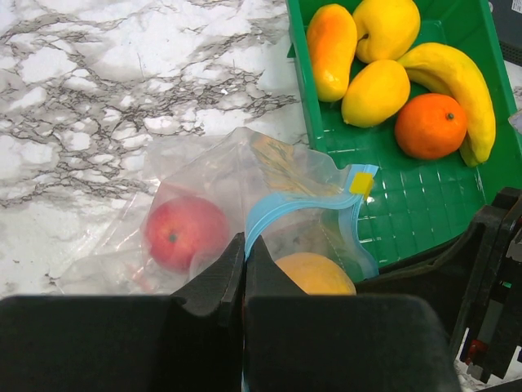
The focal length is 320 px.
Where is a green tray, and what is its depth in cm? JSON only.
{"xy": [416, 204], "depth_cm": 39.3}
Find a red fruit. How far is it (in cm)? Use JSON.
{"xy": [183, 233], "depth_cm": 27.8}
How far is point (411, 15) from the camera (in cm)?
35.1
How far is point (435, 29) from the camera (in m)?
0.438
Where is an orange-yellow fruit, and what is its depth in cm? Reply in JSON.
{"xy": [314, 273], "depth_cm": 21.0}
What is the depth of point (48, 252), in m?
0.331
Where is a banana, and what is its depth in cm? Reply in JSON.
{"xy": [457, 77], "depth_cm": 35.3}
